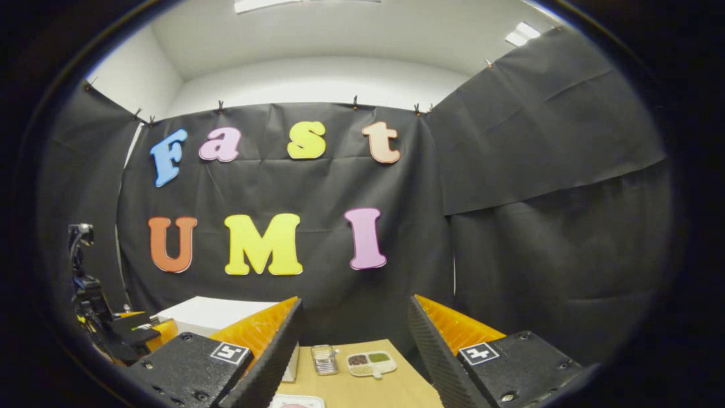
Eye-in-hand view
| lens-to-microwave near (215, 311) distance | 0.509 m |
| lens-to-divided dish near (372, 363) distance | 0.548 m |
| lens-to-surface at (384, 83) distance | 1.541 m |
| lens-to-surface at (241, 78) distance | 1.270 m |
| lens-to-surface at (388, 197) distance | 1.030 m |
| lens-to-surface at (374, 55) distance | 1.639 m |
| shallower of the surface at (338, 125) and the surface at (256, 219) | the surface at (256, 219) |
